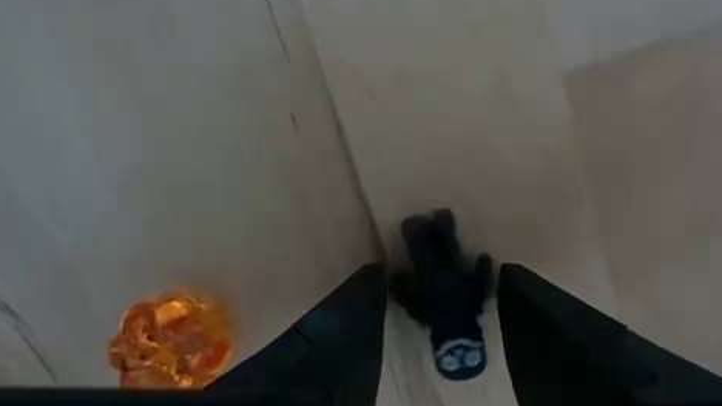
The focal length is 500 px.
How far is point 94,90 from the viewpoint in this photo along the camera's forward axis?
93mm

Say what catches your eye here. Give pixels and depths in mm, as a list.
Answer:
- black trinket [445,294]: 98 mm

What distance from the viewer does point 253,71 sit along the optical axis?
93mm

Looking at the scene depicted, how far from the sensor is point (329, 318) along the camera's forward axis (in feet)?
0.25

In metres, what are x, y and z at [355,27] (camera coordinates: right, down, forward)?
(-0.001, -0.032, 0.091)

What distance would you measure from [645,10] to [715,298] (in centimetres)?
6.4

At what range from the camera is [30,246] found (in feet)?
0.33

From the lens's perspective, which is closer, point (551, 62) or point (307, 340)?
point (307, 340)

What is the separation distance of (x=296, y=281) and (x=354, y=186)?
0.02m

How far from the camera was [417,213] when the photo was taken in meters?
0.10

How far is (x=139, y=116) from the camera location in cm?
9.4

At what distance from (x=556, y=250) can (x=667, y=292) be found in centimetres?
2.8

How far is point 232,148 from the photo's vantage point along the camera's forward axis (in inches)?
3.78

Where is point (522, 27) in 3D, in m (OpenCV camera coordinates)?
(0.030, -0.033, 0.091)

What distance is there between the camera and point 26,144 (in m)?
0.10

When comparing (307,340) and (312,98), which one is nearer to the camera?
(307,340)

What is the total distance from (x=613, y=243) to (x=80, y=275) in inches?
4.23
